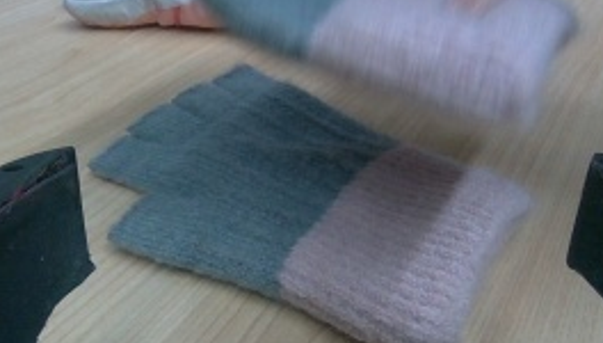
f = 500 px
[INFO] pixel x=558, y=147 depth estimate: 21.8 cm
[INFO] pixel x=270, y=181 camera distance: 18.5 cm
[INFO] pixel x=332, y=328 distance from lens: 14.9 cm
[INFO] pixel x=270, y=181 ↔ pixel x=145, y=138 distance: 6.4 cm
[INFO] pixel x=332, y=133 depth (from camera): 20.9 cm
